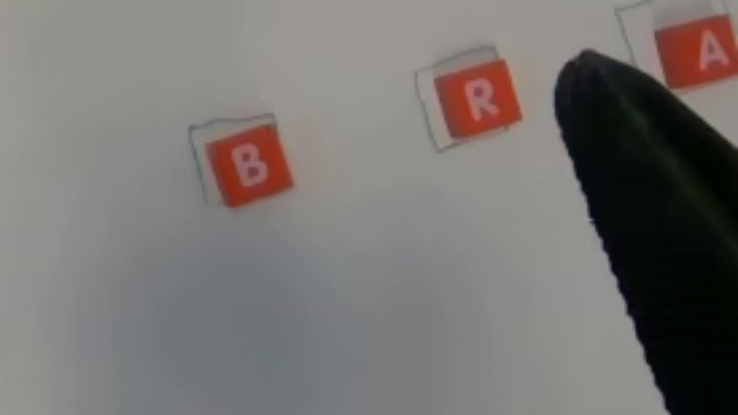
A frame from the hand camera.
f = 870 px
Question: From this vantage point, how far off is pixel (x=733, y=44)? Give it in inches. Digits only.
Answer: 18.0

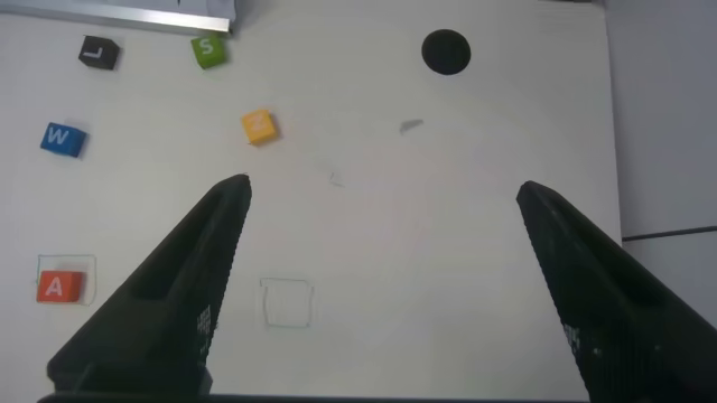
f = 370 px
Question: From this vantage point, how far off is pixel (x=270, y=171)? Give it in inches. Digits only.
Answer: 15.6

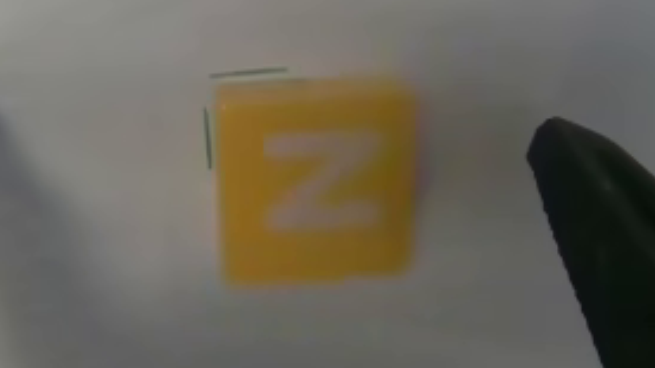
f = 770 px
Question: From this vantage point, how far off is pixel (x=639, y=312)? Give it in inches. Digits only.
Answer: 4.1

